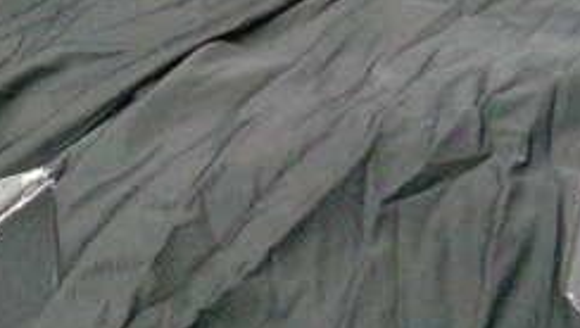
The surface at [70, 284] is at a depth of 17.3 cm.
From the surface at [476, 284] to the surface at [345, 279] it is 3.7 cm.
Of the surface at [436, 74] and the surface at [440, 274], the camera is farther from the surface at [436, 74].
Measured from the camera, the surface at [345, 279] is 16.0 cm away.
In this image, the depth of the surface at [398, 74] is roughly 21.5 cm.
